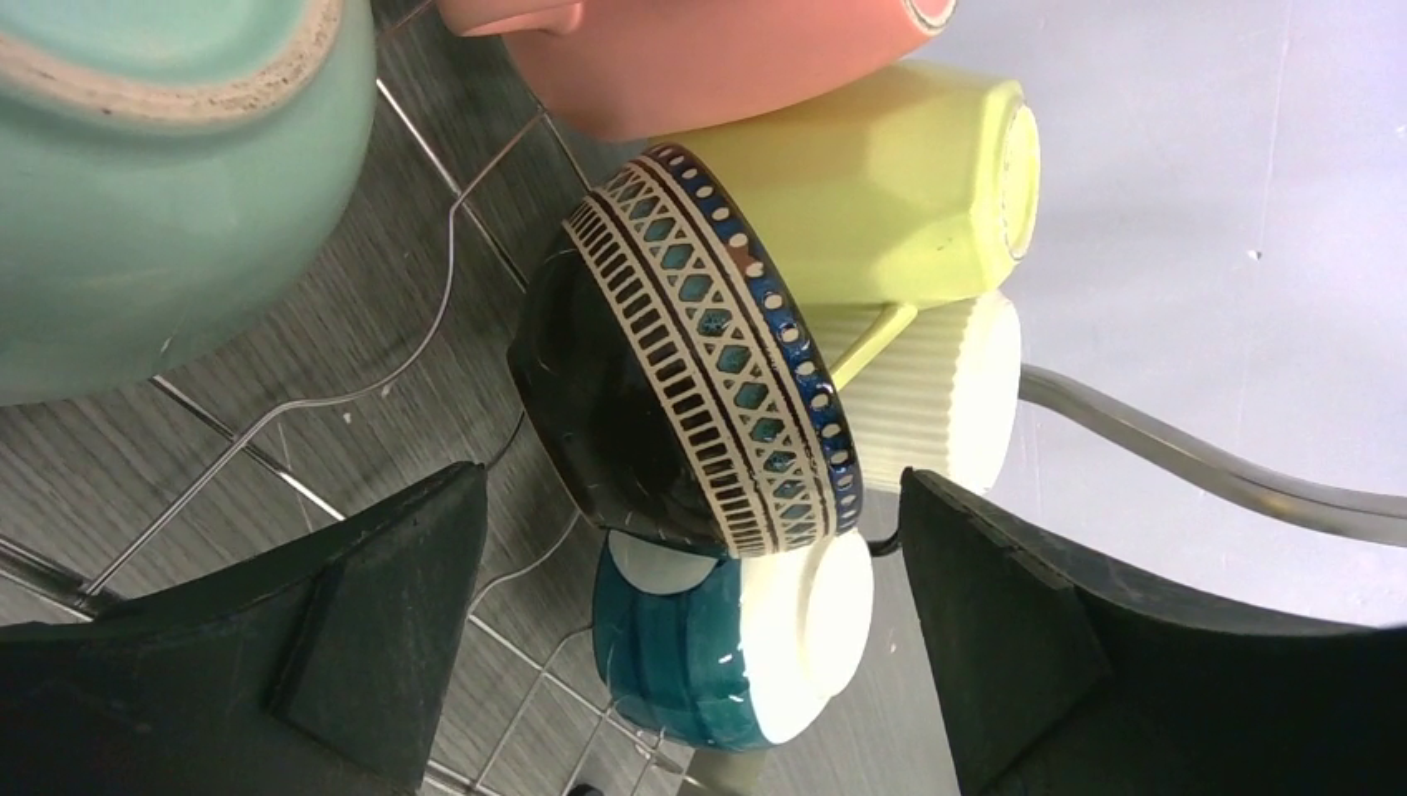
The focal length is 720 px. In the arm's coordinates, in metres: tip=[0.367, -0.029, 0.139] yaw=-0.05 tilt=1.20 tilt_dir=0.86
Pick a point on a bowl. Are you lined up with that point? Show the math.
Bowl: at (671, 377)
Going straight down, the gripper lands at: (676, 486)
Gap right in the image ≈ -0.006 m
Gap up in the image ≈ 0.023 m
Image right, in the arm's axes = (cos(yaw), sin(yaw)) = (cos(-0.05), sin(-0.05)) = (0.999, -0.050)
Image up, in the arm's axes = (-sin(yaw), cos(yaw)) = (0.050, 0.999)
Move = gap right × image right + gap up × image up = -0.006 × (0.999, -0.050) + 0.023 × (0.050, 0.999) = (-0.005, 0.023) m
New position = tip + move = (0.367, -0.029) + (-0.005, 0.023) = (0.362, -0.006) m
Distance to move = √((-0.005)² + 0.023²) = 0.024 m
Lined up (within 0.02 m)? 0.024 ≥ 0.02, so no
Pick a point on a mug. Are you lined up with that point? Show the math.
Mug: at (730, 639)
Going straight down, the gripper lands at: (676, 486)
Gap right in the image ≈ 0.058 m
Gap up in the image ≈ -0.056 m
Image right, in the arm's axes = (cos(yaw), sin(yaw)) = (cos(-0.05), sin(-0.05)) = (0.999, -0.050)
Image up, in the arm's axes = (-sin(yaw), cos(yaw)) = (0.050, 0.999)
Move = gap right × image right + gap up × image up = 0.058 × (0.999, -0.050) + (-0.056) × (0.050, 0.999) = (0.055, -0.059) m
New position = tip + move = (0.367, -0.029) + (0.055, -0.059) = (0.422, -0.088) m
Distance to move = √(0.055² + (-0.059)²) = 0.081 m
Lined up (within 0.02 m)? 0.081 ≥ 0.02, so no
